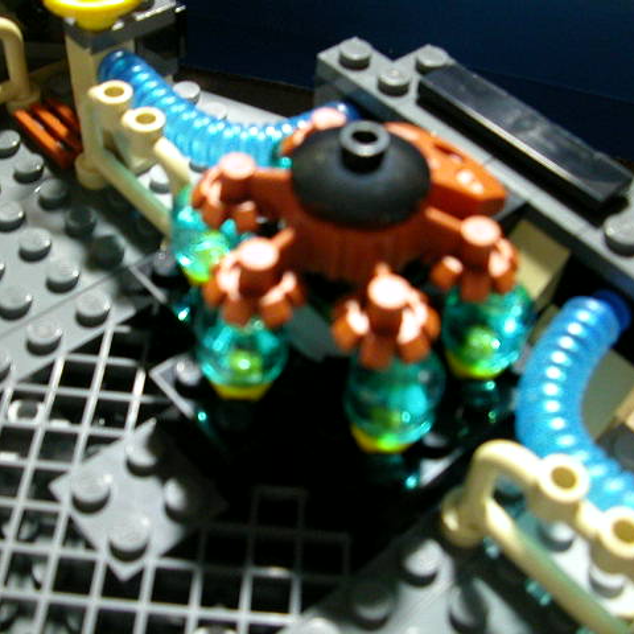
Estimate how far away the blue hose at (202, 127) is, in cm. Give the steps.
Endpoints: (99, 66), (295, 130)
True size: about 3.0 cm
Apparent size = sqrt((295 - 99)^2 + (130 - 66)^2) = 206 px
Focal length: about 900 px
Depth = focal length * true size / apparent size = 900 * 3.0 / 206 = 13.1 cm
